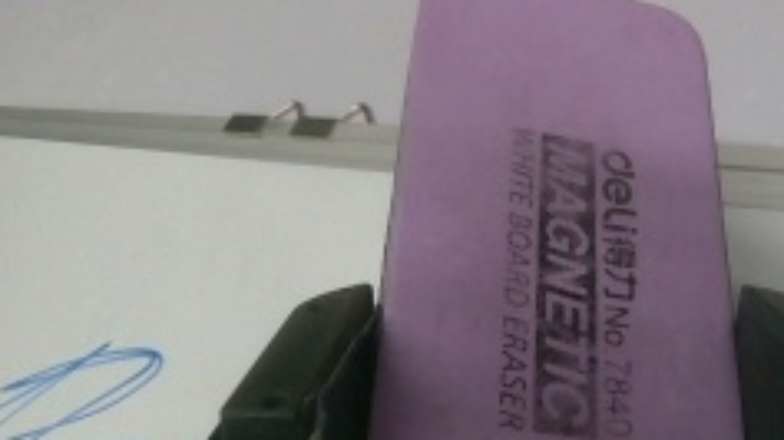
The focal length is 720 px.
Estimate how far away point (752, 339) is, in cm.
9.0
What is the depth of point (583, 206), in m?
0.10
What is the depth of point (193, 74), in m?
0.32
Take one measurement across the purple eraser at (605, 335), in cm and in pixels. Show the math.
True size: about 4.5 cm
Endpoints: (382, 335), (732, 335)
Size in the image = 732 - 382 = 350 px
